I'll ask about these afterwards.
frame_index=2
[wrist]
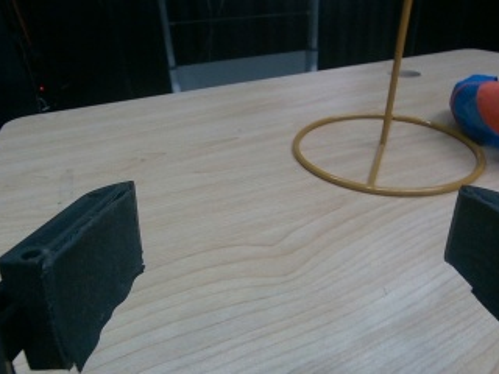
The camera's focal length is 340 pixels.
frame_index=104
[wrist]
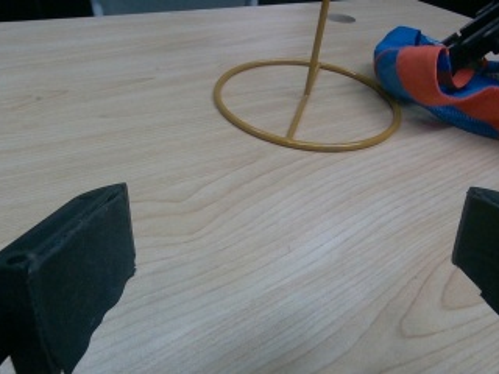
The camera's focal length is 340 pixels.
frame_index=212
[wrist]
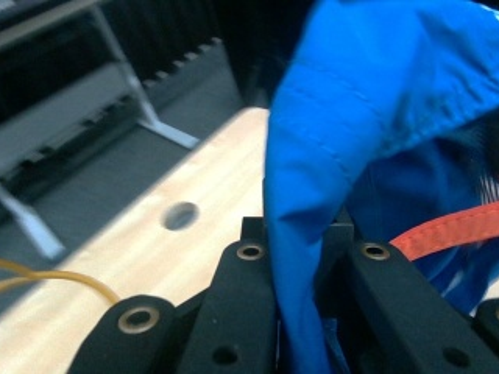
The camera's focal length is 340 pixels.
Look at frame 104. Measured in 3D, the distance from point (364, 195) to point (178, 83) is 7.6 inches.
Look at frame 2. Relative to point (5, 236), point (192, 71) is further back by 58.9 inches.
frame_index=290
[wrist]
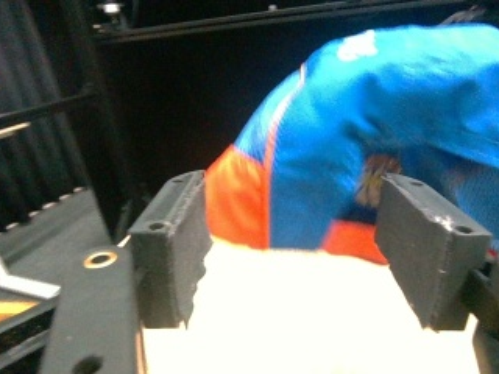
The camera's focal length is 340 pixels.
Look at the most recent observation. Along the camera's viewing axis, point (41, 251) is 73.1 inches out.
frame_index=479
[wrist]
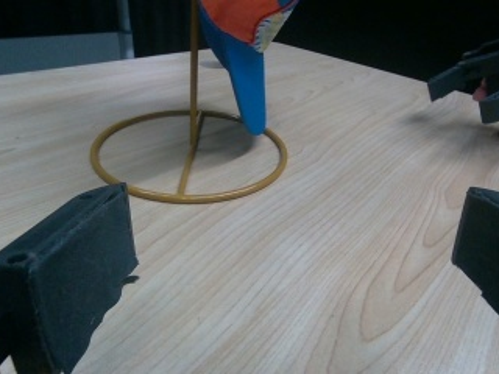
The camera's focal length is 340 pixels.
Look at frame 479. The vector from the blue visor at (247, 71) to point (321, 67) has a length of 15.1 inches.
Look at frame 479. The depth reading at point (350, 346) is 5.8 inches.
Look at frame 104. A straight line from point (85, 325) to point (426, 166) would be 9.2 inches long.
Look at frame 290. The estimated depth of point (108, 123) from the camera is 52.5 inches.
